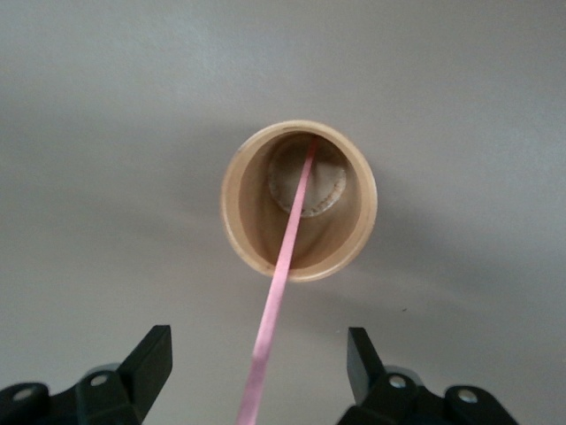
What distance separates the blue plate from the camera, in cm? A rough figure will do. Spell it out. Not in view.
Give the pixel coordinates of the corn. Corn not visible.
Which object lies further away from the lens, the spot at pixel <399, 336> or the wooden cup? The spot at pixel <399, 336>.
